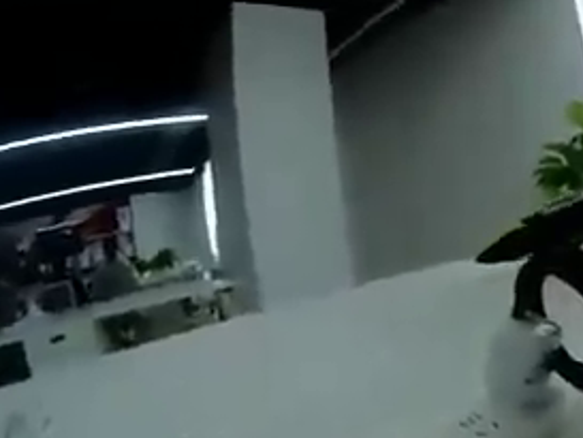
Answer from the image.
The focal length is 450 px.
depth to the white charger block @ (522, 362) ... 0.23 m
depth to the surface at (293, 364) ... 0.56 m
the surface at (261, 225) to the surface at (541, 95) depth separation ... 0.67 m
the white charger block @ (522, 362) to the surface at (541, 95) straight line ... 2.53 m
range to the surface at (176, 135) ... 5.27 m
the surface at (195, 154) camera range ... 5.39 m
